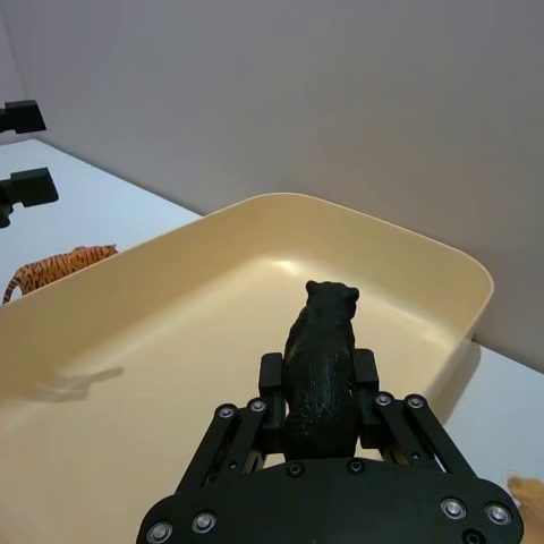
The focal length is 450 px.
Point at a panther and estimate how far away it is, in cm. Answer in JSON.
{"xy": [322, 341], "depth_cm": 16.3}
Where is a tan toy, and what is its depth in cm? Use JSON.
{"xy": [535, 499], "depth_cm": 22.3}
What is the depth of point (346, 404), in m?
0.147
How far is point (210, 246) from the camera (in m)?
0.425
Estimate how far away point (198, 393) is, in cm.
34.4
